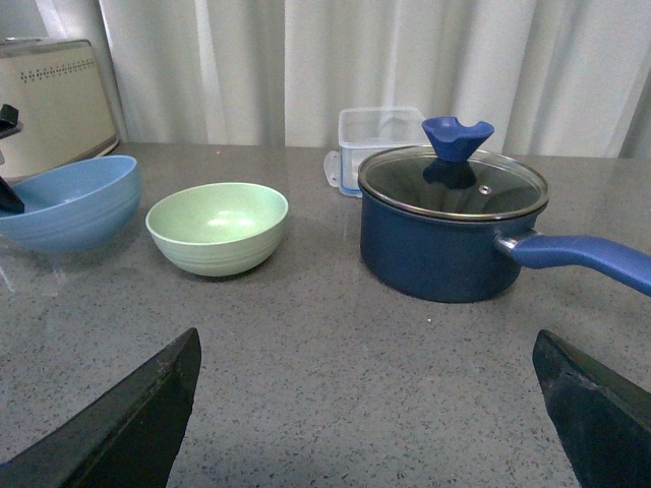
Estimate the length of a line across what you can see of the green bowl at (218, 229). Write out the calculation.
Real size ≈ 12.4 cm
Edges: (149, 229), (284, 229)
Size in pixels = 284 - 149 = 135 px
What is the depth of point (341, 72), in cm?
70.0
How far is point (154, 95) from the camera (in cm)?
72.5
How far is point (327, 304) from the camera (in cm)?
35.9
